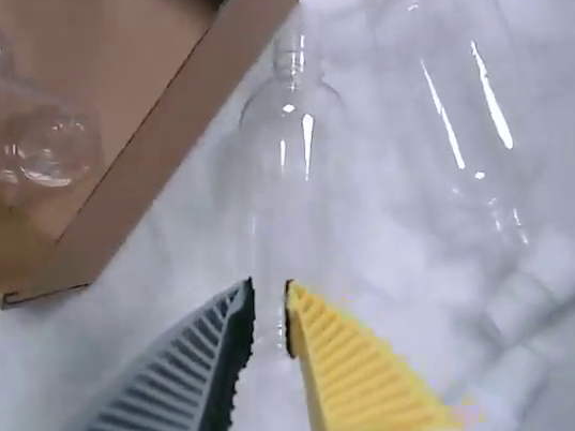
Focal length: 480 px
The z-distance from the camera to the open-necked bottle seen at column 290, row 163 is 8.1 inches.
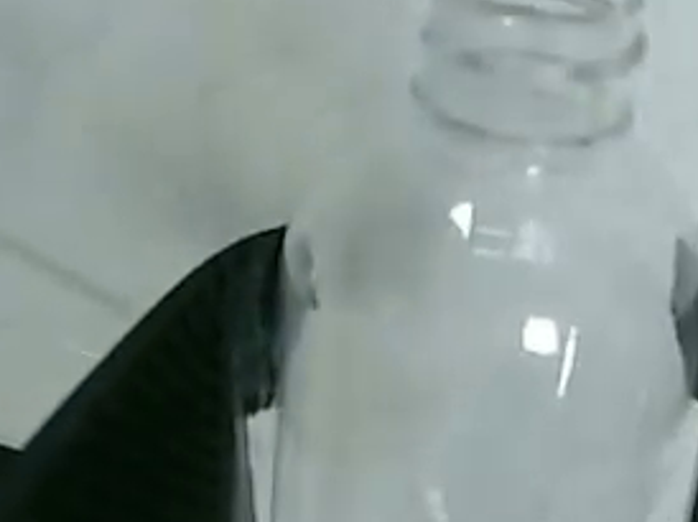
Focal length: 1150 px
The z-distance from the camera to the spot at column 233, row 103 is 7.5 inches.
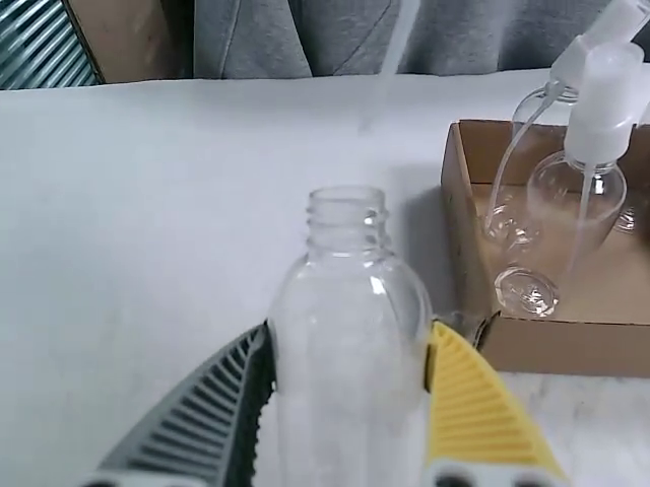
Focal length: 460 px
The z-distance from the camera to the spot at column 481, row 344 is 8.8 inches.
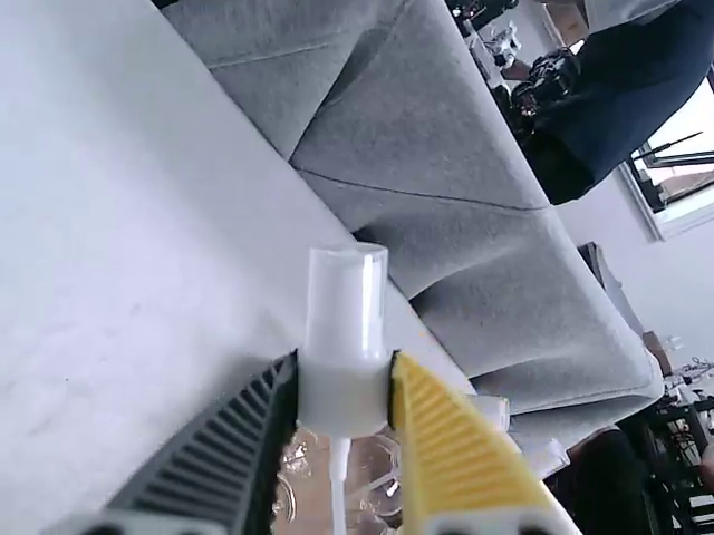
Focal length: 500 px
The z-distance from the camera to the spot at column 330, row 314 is 4.8 inches.
